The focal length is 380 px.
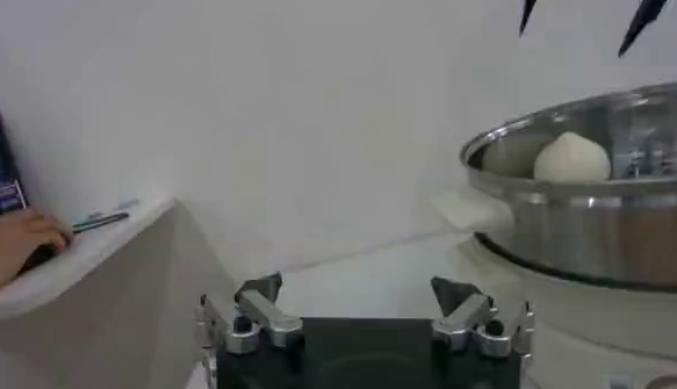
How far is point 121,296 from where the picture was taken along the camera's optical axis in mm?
831

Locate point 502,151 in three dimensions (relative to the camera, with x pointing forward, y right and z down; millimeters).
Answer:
(437, 188, -49)

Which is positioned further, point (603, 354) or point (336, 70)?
point (336, 70)

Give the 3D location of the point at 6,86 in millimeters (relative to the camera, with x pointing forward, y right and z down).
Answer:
(705, -618, -201)

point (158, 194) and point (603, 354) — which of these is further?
point (158, 194)

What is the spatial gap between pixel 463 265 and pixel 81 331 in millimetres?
896

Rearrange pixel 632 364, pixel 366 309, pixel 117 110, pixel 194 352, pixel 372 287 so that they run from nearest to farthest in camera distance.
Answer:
pixel 632 364 < pixel 366 309 < pixel 372 287 < pixel 117 110 < pixel 194 352

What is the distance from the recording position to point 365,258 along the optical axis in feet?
2.417

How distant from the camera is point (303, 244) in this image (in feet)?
2.533

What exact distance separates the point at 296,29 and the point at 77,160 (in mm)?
498

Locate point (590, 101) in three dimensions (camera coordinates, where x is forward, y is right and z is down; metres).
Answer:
(0.440, 0.293, -0.108)

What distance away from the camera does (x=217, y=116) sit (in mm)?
702

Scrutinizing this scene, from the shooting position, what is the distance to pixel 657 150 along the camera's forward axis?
41.9 centimetres

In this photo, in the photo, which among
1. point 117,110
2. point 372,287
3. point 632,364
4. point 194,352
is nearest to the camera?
point 632,364

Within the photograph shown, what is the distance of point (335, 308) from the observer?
60.9 centimetres

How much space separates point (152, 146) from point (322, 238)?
370 millimetres

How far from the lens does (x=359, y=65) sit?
0.662 metres

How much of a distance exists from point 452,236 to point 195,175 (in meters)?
0.501

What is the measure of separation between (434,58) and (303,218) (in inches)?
14.95

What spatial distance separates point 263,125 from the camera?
0.703 meters

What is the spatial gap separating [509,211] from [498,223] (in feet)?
0.040

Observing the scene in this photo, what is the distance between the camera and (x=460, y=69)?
65.5 cm
